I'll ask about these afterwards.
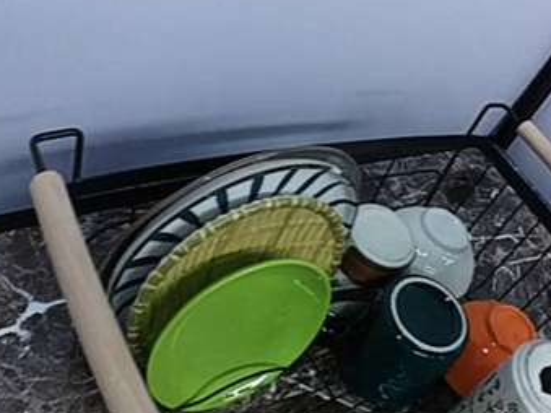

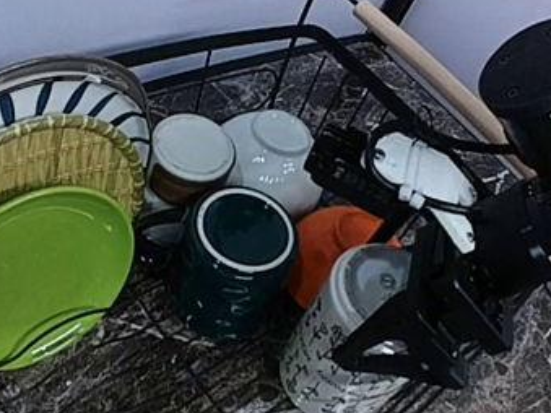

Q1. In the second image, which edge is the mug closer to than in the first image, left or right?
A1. left

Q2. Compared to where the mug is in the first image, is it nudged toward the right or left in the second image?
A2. left

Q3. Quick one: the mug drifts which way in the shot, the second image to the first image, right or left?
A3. right

